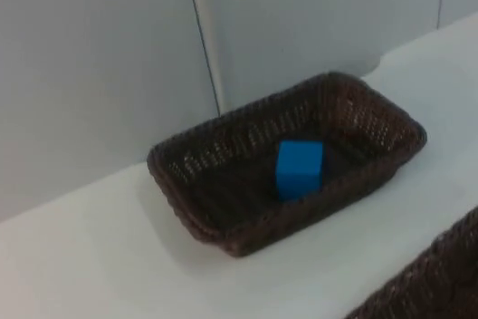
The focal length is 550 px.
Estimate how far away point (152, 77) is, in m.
0.694
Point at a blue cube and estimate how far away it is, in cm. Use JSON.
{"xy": [299, 162], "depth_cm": 61.9}
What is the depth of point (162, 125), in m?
0.743
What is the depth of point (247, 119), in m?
0.698
